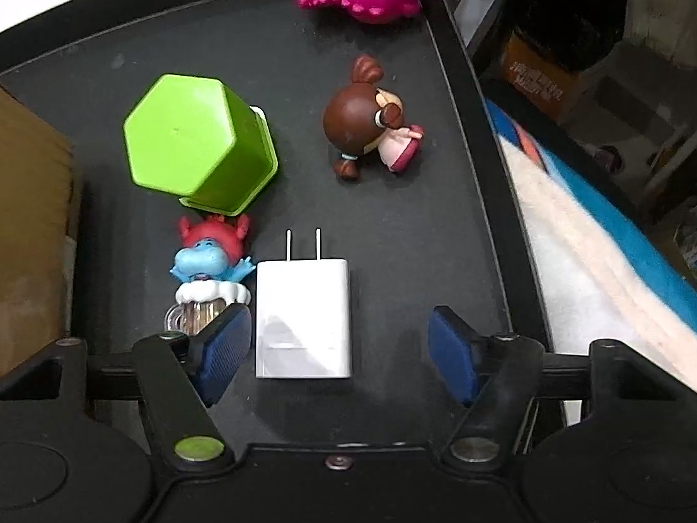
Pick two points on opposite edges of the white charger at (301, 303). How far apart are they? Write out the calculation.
True size ≈ 3.6 cm
Edge pixels: (256, 303), (348, 303)
Size in pixels = 348 - 256 = 92 px
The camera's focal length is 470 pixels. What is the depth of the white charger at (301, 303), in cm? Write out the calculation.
Depth = focal length × true size / size in pixels = 470 × 3.6 / 92 = 18.4 cm
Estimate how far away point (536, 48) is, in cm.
54.5
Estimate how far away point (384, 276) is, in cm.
19.5
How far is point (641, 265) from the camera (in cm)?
18.1
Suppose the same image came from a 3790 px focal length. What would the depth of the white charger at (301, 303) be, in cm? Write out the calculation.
Depth = focal length × true size / size in pixels = 3790 × 3.6 / 92 = 148.3 cm
